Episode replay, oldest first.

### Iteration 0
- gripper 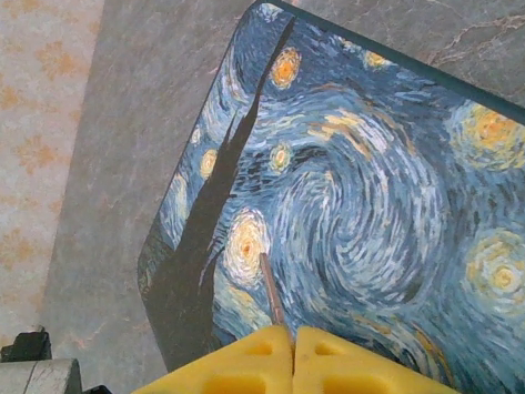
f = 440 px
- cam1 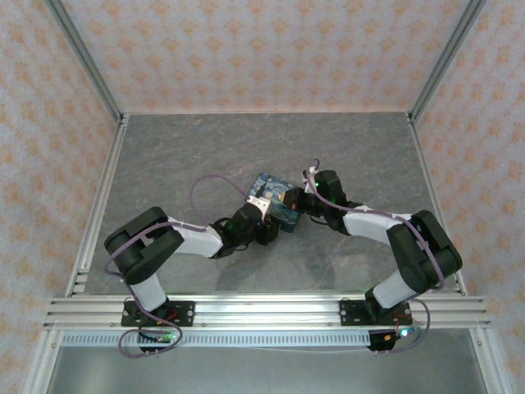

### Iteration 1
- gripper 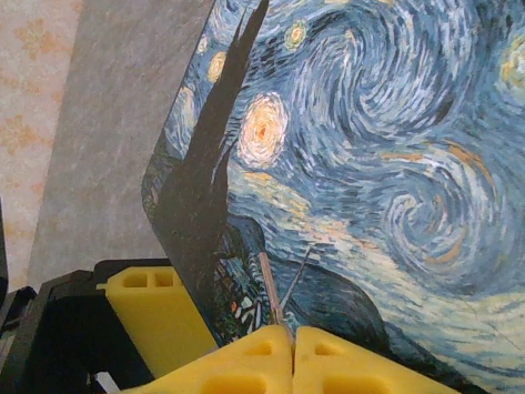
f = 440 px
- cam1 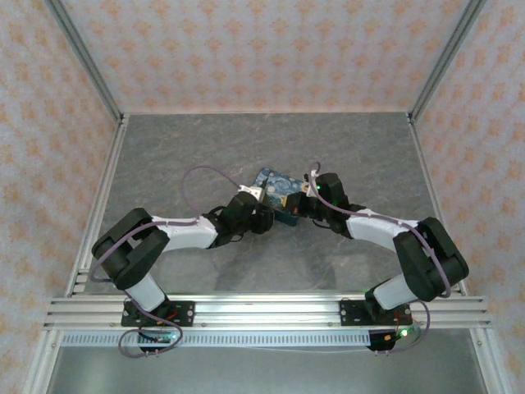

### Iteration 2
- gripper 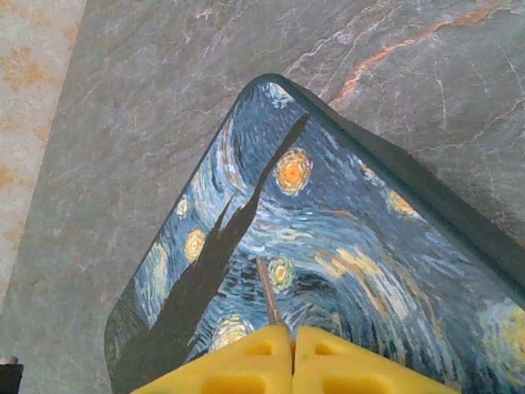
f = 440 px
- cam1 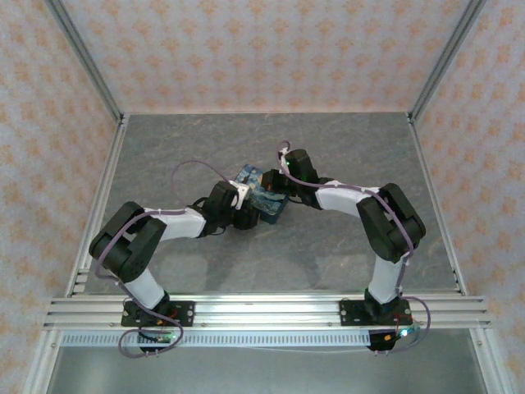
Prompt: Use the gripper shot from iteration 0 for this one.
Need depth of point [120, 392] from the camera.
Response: Its depth is about 36.6 centimeters.

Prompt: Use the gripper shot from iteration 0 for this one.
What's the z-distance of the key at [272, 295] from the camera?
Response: Somewhere near 11.9 centimeters.

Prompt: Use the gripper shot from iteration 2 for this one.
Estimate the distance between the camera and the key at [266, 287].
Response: Close to 11.5 centimeters.

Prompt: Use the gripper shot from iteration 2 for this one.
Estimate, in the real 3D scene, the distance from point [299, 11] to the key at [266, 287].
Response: 18.4 centimeters

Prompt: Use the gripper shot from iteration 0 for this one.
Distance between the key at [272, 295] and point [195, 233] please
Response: Best guess: 4.7 centimeters.

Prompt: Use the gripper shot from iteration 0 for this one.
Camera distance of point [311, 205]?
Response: Looks like 11.2 centimeters.

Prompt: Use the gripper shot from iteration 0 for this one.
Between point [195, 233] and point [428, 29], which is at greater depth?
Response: Point [428, 29] lies farther out.

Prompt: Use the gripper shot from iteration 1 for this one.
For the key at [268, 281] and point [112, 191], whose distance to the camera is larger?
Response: point [112, 191]

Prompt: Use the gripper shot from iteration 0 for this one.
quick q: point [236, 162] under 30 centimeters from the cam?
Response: yep

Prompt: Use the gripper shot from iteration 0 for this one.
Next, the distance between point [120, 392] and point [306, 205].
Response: It comes to 32.4 centimeters.

